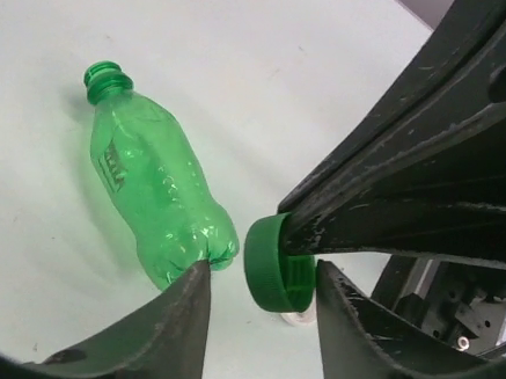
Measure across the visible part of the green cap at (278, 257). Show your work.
Real span: about 3.0 cm
Opposite edges: (276, 215), (282, 312)
Span in pixels = sqrt((282 - 276)^2 + (312 - 215)^2) = 97 px
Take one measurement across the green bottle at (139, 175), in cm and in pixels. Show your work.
Real span: about 5.6 cm
Opposite edges: (107, 191), (192, 150)
Span in pixels = sqrt((192 - 107)^2 + (191 - 150)^2) = 94 px
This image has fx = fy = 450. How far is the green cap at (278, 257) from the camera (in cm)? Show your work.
Distance = focal length * real span / span in pixels = 450 * 3.0 / 97 = 13.9 cm
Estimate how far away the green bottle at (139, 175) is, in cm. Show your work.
Distance = focal length * real span / span in pixels = 450 * 5.6 / 94 = 26.8 cm
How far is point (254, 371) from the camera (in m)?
0.302
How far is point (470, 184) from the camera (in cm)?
12.3
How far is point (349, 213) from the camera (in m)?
0.132
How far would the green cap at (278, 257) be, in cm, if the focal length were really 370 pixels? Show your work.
Distance = focal length * real span / span in pixels = 370 * 3.0 / 97 = 11.4 cm
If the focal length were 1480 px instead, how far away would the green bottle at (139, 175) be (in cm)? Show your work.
Distance = focal length * real span / span in pixels = 1480 * 5.6 / 94 = 88.2 cm
